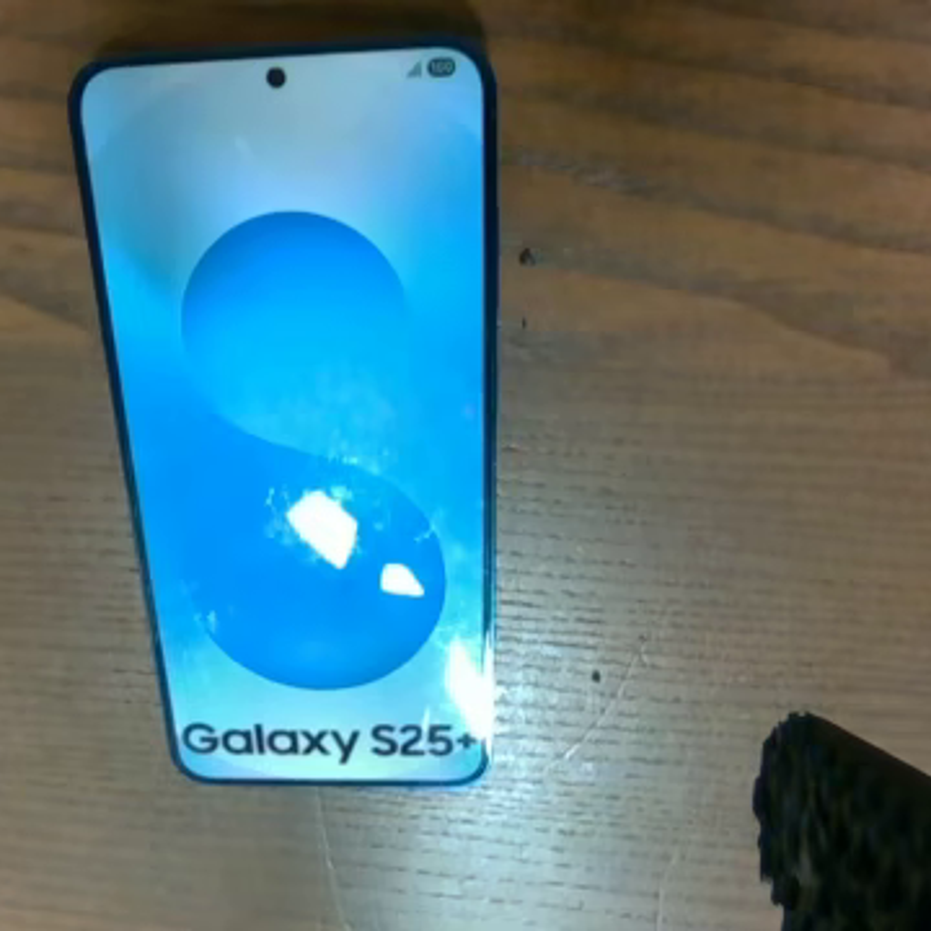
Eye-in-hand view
**Question:** The phone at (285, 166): how do the jaws need to move on all three axes to get there in centimeters? Answer in a sentence.
**Answer:** The gripper-frame move from the fingertips to the phone is 1.3 centimeters left, 5.4 centimeters up and 8.6 centimeters forward.

